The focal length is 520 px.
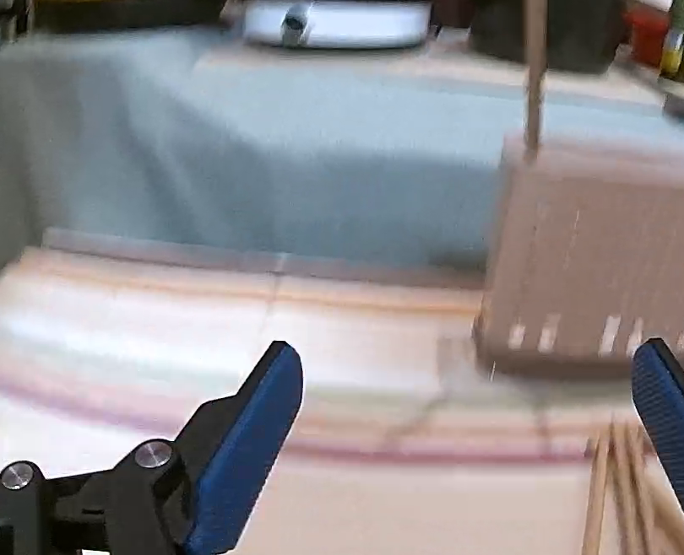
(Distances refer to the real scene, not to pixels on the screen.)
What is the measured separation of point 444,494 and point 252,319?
188 mm

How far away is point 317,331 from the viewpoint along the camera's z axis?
361mm

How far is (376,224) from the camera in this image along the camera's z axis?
0.53 metres

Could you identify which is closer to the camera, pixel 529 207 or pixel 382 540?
pixel 382 540

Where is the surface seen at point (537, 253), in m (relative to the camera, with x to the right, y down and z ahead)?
(0.105, -0.012, 0.266)

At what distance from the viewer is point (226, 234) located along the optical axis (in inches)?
22.06

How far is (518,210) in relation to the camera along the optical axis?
0.844 ft

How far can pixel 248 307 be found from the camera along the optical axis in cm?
38.5

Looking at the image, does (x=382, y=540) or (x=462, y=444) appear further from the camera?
(x=462, y=444)

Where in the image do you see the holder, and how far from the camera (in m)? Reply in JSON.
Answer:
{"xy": [621, 261], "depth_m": 0.257}

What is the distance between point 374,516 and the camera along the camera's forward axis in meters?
0.24

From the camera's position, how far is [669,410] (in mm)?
83

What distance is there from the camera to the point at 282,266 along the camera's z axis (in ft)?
1.42

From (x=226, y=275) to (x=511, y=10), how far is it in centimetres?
46.6

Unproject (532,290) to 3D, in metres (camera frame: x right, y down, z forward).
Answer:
(0.106, 0.009, 0.280)

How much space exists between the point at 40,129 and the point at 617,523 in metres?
0.68

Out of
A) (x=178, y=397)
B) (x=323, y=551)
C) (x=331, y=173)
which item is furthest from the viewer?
(x=331, y=173)

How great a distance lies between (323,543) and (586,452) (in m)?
0.15
